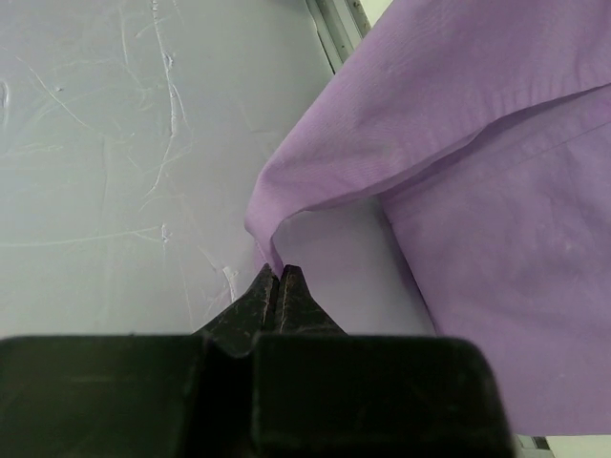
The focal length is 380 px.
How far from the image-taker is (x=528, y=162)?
210 mm

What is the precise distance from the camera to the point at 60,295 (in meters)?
0.134

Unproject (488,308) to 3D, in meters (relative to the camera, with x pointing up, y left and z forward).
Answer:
(-0.050, -0.124, 0.242)

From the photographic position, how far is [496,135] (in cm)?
21.4

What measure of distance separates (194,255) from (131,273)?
0.102 feet

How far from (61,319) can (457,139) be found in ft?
0.648

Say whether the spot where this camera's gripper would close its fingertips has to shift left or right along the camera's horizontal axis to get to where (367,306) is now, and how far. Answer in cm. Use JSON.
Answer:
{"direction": "right", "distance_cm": 5.1}

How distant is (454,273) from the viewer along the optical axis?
25.2 cm

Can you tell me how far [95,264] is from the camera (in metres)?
0.146

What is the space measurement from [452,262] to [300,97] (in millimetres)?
163

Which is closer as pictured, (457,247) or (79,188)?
(79,188)

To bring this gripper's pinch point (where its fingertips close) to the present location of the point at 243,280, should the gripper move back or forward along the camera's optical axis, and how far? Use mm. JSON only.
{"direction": "forward", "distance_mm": 44}

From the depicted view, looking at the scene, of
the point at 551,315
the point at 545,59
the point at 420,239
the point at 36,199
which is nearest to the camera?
the point at 36,199

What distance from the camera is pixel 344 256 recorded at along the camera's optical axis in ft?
0.821

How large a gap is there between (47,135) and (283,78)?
173 mm

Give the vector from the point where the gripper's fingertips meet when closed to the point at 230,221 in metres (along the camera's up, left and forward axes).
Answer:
(0.022, 0.031, 0.050)

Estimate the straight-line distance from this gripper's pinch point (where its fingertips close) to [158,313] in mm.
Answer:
57

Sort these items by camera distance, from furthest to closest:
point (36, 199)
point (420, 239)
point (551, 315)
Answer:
point (420, 239)
point (551, 315)
point (36, 199)

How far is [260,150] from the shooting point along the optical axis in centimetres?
23.4

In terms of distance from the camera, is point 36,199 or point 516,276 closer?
point 36,199

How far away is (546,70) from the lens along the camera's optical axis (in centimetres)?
18.3

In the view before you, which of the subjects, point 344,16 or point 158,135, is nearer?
point 158,135

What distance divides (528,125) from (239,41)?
0.187 m

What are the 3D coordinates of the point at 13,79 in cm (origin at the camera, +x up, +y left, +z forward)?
(6.0, 11.2, 14.6)

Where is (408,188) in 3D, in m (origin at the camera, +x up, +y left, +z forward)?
(0.031, -0.076, 0.259)

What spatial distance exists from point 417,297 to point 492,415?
27.8 centimetres

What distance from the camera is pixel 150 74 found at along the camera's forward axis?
192 millimetres
